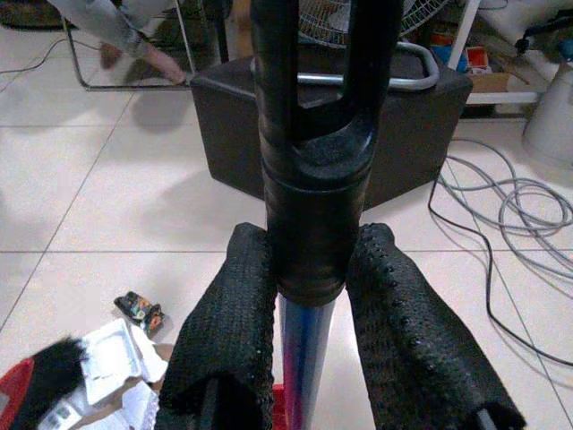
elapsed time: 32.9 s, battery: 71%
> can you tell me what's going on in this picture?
two black gripper fingers hold a black handle with a shiny shaft above a tiled floor, with a big dark box, a fan, loose cables and some clutter around.
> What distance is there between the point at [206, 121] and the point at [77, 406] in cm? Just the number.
63.7
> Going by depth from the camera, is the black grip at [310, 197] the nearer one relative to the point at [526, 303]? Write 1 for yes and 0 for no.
1
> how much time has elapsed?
32.9 s have elapsed.
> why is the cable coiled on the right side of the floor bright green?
it's grey, not green
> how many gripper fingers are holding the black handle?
there are two gripper fingers holding it.
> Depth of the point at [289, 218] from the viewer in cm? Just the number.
7.9
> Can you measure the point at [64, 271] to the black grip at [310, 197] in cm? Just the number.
93.1
